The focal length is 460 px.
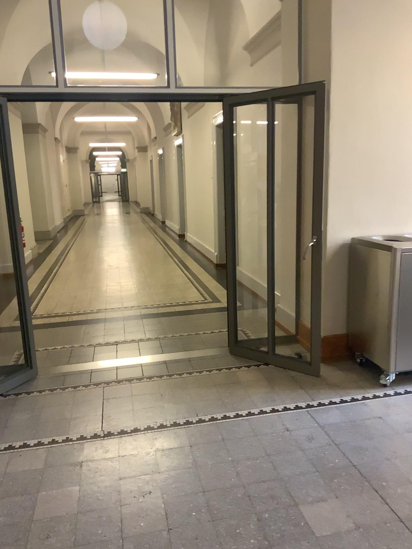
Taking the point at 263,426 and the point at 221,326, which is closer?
the point at 263,426

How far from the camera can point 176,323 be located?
477 centimetres

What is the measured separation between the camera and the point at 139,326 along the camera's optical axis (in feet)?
15.5

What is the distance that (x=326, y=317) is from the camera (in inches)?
148

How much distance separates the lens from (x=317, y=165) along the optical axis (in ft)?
10.4

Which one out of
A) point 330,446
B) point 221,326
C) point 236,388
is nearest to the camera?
point 330,446

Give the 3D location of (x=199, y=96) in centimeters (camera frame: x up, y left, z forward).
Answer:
(133, 4, 352)

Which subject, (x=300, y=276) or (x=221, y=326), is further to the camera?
(x=221, y=326)

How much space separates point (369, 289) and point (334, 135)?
3.88 ft

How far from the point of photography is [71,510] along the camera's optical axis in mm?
2127

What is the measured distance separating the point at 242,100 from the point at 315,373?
7.02 ft

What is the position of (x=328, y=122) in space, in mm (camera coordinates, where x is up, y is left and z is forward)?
(1054, -888, 3283)

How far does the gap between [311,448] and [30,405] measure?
6.20 ft

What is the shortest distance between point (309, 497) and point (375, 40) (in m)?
3.10

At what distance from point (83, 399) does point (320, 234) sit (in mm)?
2038

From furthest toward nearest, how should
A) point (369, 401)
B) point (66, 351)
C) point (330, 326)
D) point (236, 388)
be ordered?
point (66, 351) → point (330, 326) → point (236, 388) → point (369, 401)

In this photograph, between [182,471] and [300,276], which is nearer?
[182,471]

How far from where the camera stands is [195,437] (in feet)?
8.81

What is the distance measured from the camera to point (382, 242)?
135 inches

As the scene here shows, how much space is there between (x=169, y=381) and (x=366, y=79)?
2.70m

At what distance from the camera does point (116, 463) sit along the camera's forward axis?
246 centimetres

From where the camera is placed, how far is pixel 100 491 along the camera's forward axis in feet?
7.37

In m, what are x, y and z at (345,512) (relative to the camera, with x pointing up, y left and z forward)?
(-1.10, -0.63, 2.05)
